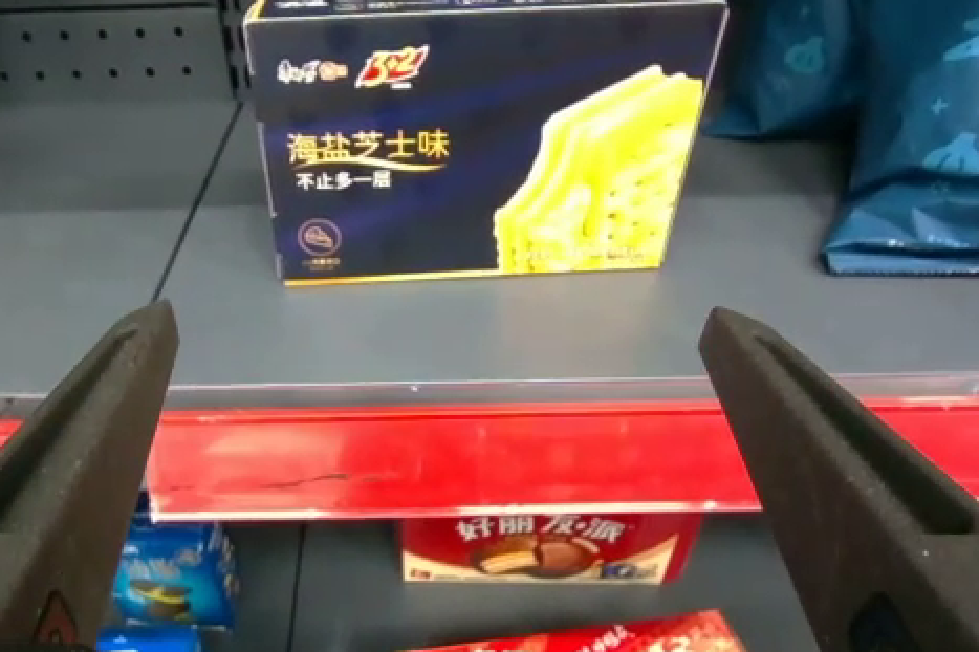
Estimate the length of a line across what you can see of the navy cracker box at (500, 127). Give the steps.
Actual span ≈ 17.1 cm
Opposite edges: (261, 138), (701, 118)
Apparent span = √((701 − 261)² + (138 − 118)²) = 440 px
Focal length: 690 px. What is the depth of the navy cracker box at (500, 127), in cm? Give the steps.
Depth = focal length × actual span ÷ apparent span = 690 × 17.1 ÷ 440 = 26.8 cm
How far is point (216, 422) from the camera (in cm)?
24.3
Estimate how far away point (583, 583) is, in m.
0.630
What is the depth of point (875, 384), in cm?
24.4
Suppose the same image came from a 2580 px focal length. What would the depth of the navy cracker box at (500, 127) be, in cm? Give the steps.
Depth = focal length × actual span ÷ apparent span = 2580 × 17.1 ÷ 440 = 100.3 cm
